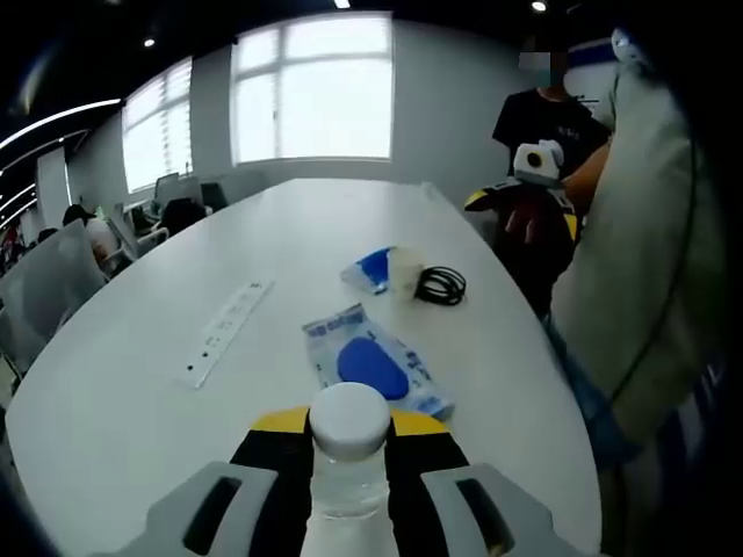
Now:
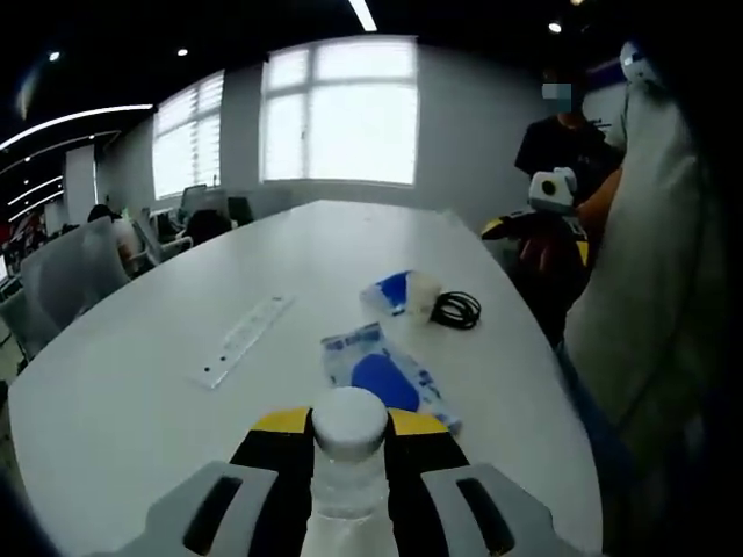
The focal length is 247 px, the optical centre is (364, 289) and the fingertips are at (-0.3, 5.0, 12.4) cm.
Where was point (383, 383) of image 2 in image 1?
[370, 368]
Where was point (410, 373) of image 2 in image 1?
[397, 355]
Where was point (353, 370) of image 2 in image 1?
[338, 356]
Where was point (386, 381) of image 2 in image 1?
[373, 365]
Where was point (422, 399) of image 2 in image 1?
[411, 383]
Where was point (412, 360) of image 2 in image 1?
[399, 341]
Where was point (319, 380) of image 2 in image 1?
[304, 369]
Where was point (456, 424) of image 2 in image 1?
[448, 408]
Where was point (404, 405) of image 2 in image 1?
[394, 391]
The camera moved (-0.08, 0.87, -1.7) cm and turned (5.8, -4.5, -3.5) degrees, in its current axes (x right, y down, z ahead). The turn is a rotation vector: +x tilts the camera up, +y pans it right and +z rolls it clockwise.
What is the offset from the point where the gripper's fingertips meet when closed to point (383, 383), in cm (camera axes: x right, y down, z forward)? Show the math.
Match in image 1: (370, 368)
Lens distortion: too large to triangulate
Estimated depth ≈ 32.9 cm
Right of the camera ≈ 2.7 cm
Down from the camera ≈ 13.2 cm
Offset = (right, down, depth) - fingertips = (2.7, 13.2, 32.9) - (-0.3, 5.0, 12.4) = (3.0, 8.2, 20.5) cm
Is that point where the fingertips would close? no
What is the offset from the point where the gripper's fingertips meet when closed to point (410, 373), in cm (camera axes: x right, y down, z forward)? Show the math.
Match in image 1: (397, 355)
Lens distortion: too large to triangulate
Estimated depth ≈ 34.6 cm
Right of the camera ≈ 6.8 cm
Down from the camera ≈ 12.3 cm
Offset = (right, down, depth) - fingertips = (6.8, 12.3, 34.6) - (-0.3, 5.0, 12.4) = (7.1, 7.3, 22.2) cm
Is that point where the fingertips would close? no
